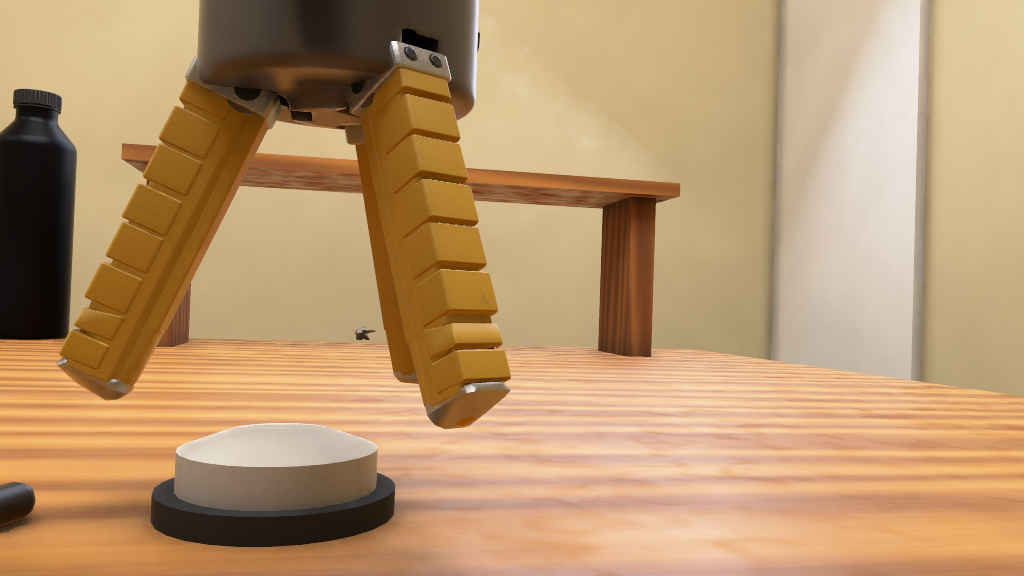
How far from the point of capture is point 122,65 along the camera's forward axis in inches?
66.77

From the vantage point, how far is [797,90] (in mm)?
1951

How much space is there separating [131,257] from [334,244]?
5.171ft

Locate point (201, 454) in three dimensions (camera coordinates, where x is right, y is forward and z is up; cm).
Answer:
(-8.8, 22.9, -4.7)

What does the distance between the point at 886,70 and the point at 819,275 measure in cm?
46.3

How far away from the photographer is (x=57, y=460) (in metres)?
0.313

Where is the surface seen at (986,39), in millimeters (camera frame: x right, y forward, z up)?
(834, 1411, 437)

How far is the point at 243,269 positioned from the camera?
1.745m

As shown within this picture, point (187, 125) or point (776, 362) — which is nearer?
point (187, 125)

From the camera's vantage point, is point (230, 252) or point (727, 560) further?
point (230, 252)

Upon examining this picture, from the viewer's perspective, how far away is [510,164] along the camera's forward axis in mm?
1879

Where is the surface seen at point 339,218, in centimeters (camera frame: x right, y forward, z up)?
(-38.5, 179.1, 15.5)

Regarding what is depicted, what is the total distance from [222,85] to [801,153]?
1.871 metres

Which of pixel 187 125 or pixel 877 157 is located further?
pixel 877 157

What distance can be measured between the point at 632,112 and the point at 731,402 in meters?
1.455

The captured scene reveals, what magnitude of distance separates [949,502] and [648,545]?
138 mm

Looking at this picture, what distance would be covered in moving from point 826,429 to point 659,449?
142 mm

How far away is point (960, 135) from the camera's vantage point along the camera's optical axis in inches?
57.55

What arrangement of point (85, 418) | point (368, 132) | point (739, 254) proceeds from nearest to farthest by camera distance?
point (368, 132) → point (85, 418) → point (739, 254)

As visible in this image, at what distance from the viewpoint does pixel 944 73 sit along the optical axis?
150.6 centimetres

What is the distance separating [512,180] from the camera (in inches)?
40.84

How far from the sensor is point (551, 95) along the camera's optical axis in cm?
190.3

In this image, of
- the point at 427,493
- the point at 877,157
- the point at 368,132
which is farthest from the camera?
the point at 877,157
